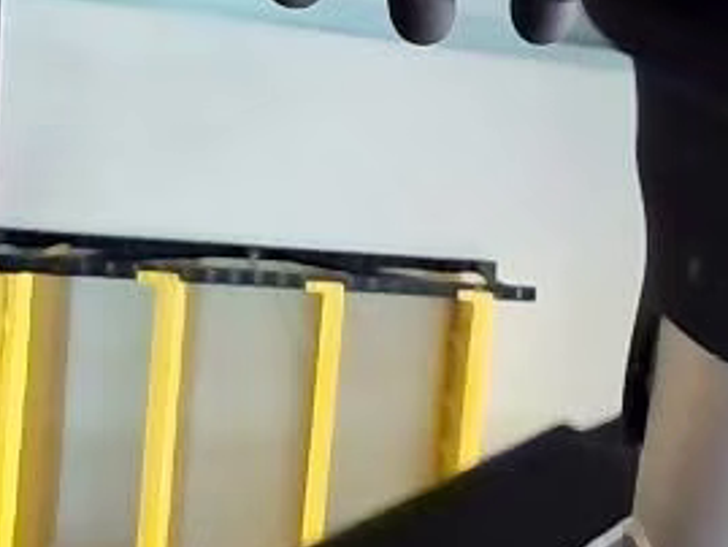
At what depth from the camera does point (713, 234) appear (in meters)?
0.071

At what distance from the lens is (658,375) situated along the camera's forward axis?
8.9 cm

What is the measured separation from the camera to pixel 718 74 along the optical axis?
6.1 cm

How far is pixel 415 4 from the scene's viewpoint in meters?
0.182

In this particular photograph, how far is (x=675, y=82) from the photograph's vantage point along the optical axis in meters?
0.065

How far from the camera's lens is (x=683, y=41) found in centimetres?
6.3

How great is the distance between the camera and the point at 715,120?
6.4 centimetres

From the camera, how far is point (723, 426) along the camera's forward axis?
3.27 inches
